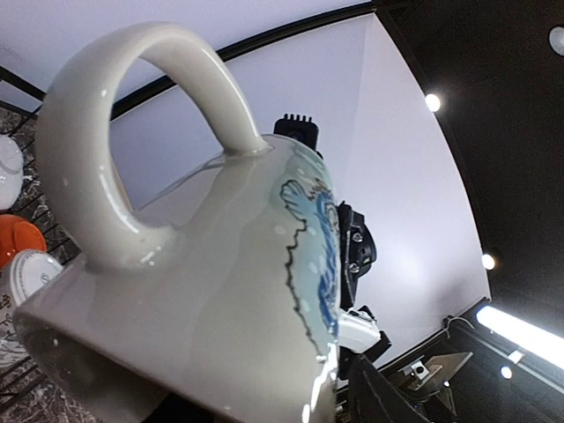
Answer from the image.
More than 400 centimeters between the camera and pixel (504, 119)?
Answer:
no
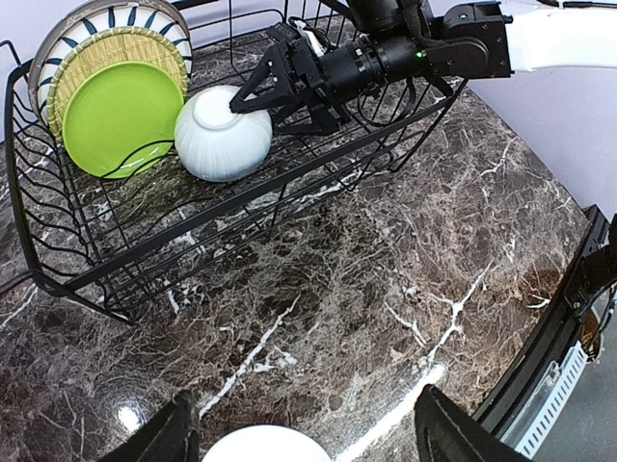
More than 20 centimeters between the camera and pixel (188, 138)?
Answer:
yes
